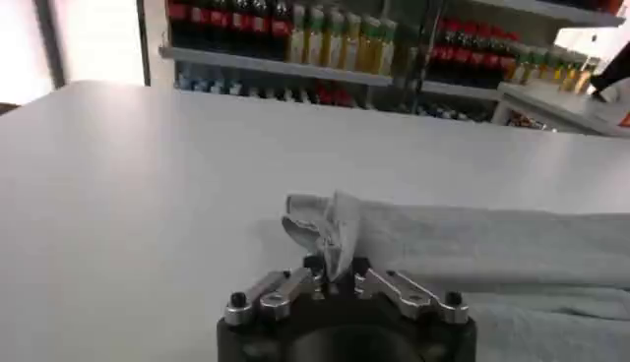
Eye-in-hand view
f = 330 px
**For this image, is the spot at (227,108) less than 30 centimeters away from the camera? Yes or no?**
No.

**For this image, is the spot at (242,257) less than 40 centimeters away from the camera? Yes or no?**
Yes.

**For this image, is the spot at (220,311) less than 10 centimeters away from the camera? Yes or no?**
No.

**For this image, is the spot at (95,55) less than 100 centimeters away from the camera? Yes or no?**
No.

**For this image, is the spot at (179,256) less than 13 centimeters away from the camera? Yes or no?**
No.

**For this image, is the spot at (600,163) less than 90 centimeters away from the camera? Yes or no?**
Yes.

